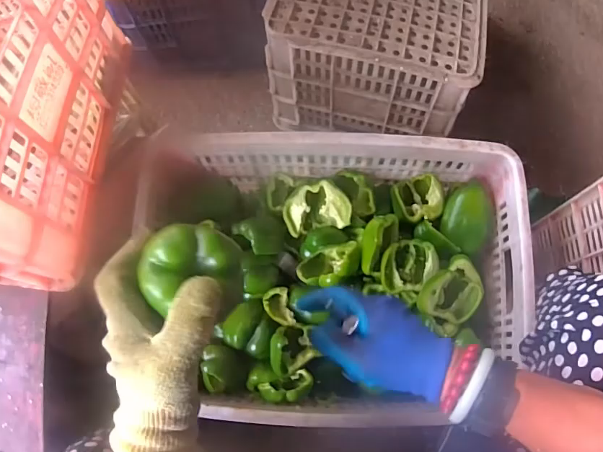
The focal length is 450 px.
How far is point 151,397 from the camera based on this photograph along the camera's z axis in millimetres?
262

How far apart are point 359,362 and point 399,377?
36 mm

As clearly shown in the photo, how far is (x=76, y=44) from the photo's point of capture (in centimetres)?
40.2

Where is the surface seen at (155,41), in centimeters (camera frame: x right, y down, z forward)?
(-29.3, -37.5, 80.8)

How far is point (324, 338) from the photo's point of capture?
1.233ft

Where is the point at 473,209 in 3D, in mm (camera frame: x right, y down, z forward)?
(241, -23, 589)

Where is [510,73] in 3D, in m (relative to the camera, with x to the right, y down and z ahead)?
(0.495, -0.363, 0.925)

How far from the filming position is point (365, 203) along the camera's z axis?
62.9 centimetres

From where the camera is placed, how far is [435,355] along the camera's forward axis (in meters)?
0.352

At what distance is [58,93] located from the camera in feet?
1.259

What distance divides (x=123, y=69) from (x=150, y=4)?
0.294 metres

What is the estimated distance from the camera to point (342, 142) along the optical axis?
571 mm

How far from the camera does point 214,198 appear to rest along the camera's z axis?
24.85 inches

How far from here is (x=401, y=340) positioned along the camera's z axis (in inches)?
14.08
